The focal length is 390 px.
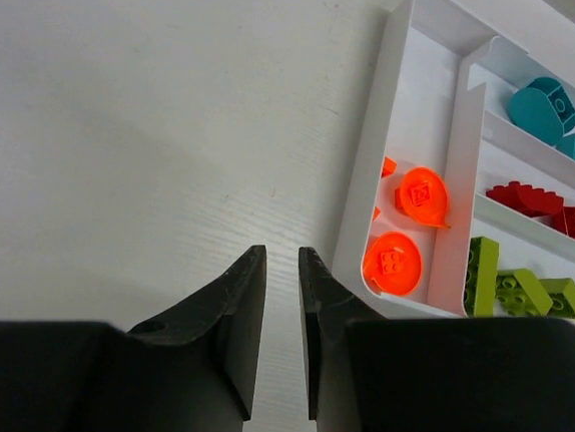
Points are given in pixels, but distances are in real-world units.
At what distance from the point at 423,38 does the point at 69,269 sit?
1.146 ft

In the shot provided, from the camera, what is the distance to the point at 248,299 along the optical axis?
101mm

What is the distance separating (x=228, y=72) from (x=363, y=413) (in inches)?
11.19

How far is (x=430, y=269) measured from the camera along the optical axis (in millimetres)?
315

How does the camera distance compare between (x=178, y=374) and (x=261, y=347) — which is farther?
(x=261, y=347)

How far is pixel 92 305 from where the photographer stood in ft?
0.753

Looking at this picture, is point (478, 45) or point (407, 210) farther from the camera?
point (478, 45)

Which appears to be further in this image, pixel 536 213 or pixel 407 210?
pixel 536 213

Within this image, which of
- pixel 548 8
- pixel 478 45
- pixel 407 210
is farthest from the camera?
pixel 548 8

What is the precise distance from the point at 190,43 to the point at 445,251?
0.248 m

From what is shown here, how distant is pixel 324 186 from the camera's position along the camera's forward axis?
0.298m

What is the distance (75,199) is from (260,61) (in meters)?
0.163

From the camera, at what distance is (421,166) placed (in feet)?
1.094

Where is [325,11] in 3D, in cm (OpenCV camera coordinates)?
(3.2, -17.4, 32.9)

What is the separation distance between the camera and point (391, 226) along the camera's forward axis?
1.020ft

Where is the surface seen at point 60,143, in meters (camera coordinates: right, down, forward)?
(-0.136, -0.043, 0.239)

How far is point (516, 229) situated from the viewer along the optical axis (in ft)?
1.141

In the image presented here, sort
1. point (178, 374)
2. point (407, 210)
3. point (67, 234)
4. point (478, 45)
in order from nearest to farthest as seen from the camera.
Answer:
point (178, 374)
point (67, 234)
point (407, 210)
point (478, 45)

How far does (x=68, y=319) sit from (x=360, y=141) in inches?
9.22

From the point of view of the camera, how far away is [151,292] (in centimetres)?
24.2

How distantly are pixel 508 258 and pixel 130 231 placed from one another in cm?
32.0

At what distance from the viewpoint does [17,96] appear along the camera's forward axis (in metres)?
0.235

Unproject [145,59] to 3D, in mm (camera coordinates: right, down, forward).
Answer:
(-96, -106, 266)
